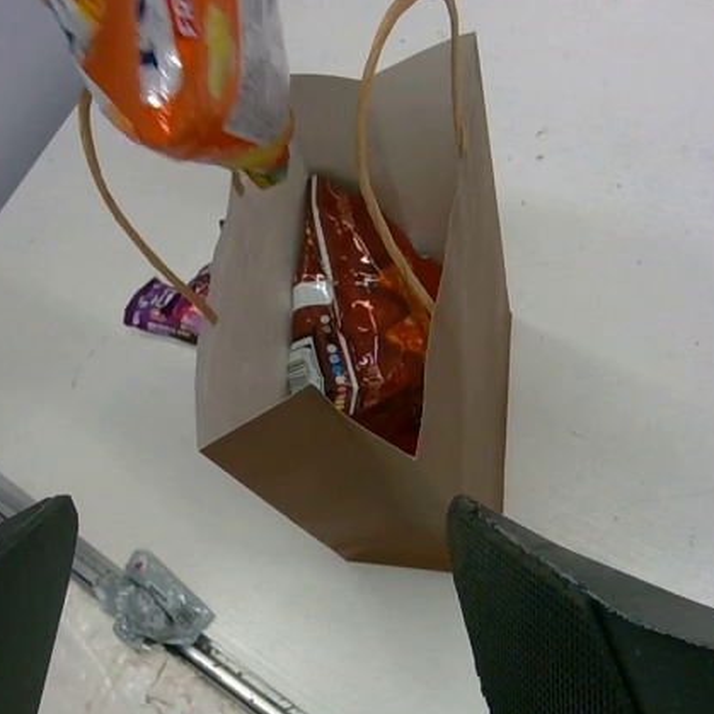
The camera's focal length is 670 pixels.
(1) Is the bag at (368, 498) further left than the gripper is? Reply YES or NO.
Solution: NO
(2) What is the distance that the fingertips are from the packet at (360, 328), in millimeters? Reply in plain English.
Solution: The packet at (360, 328) is located 238 millimeters from the end effector's fingertips.
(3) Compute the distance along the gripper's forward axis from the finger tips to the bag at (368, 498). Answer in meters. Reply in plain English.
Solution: The gripper's remaining advance to be level with the bag at (368, 498) is 0.104 meters.
